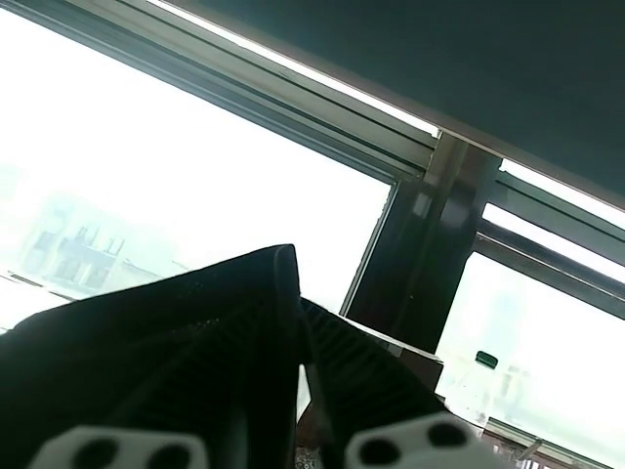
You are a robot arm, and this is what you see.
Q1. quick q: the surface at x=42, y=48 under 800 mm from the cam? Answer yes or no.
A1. No

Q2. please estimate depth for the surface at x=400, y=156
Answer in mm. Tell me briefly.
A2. From the lens, the surface at x=400, y=156 is about 1100 mm away.

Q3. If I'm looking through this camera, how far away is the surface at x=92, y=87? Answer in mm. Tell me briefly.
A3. Seen from the camera, the surface at x=92, y=87 lies at a depth of 1049 mm.

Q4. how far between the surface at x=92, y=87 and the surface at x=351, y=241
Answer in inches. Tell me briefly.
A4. The estimated distance from the surface at x=351, y=241 to the surface at x=92, y=87 is 28.2 in.

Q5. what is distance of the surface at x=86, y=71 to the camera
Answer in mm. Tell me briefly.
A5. In this image, the depth of the surface at x=86, y=71 is roughly 1045 mm.

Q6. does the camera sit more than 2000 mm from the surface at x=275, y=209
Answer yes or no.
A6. No

